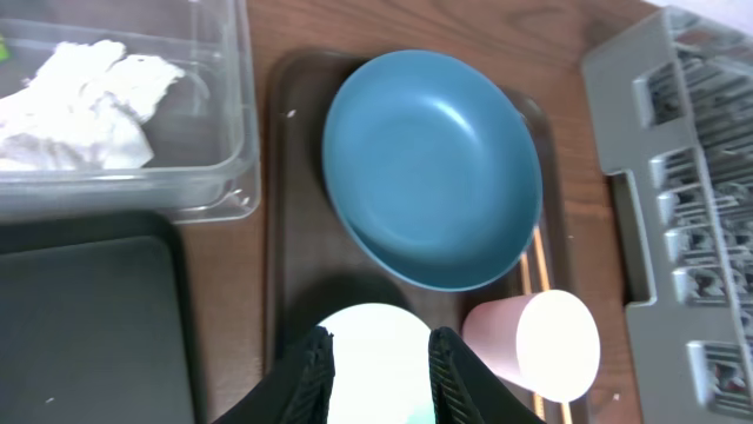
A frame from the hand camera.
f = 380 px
the white tissue seen at [72, 118] distance along gripper axis (centimeters)	16.6
the large blue plate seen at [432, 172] left/right from fingers (centimeters)	right by 4.9
distance from camera to the large blue plate (centimeters)	35.9
the white tissue seen at [72, 118] left or right of hand	left
